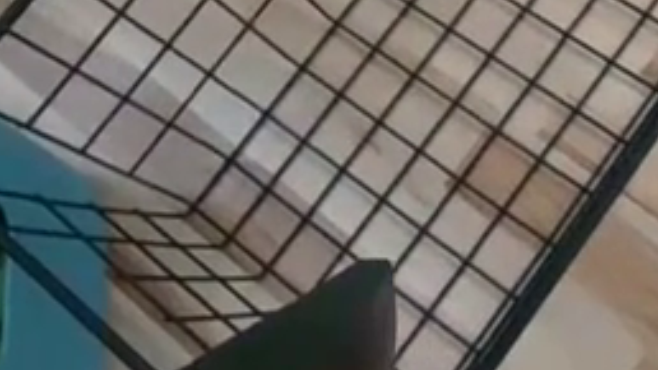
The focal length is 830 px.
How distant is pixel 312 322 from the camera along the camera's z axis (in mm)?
88

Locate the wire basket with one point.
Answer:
(394, 24)

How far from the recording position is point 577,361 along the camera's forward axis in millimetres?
346

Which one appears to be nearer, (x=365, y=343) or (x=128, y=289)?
(x=365, y=343)

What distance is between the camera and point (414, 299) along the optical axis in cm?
38.0

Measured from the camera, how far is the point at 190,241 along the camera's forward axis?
42.9cm

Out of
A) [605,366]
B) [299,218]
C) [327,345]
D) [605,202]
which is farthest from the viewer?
[299,218]

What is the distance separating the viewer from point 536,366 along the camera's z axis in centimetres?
35.2

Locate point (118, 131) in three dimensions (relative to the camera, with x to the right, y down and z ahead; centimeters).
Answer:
(-10.3, -2.8, 46.0)

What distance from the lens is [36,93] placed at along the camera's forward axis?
0.488 metres

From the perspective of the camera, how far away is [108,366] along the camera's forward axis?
0.426 m

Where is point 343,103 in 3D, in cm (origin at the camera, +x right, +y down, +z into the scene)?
(0.9, -4.0, 41.7)

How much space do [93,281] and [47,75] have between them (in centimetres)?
13.3

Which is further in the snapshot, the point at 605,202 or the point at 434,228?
the point at 434,228

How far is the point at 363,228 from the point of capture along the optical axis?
1.300 ft

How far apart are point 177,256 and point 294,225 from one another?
0.197ft

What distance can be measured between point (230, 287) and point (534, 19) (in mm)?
192

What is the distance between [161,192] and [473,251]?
160 mm
